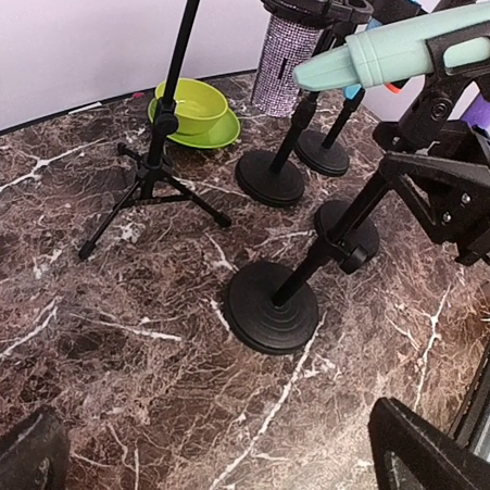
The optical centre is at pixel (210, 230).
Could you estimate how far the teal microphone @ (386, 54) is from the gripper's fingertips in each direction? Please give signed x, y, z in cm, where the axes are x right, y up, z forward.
[8.7, 14.4, 7.0]
